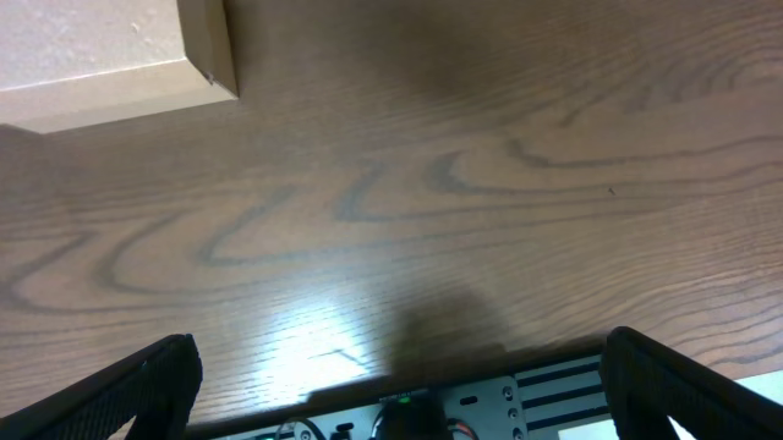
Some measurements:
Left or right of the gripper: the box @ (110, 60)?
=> For the box @ (110, 60), it's left.
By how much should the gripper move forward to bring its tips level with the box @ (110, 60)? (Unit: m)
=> I'd say 0.217 m.
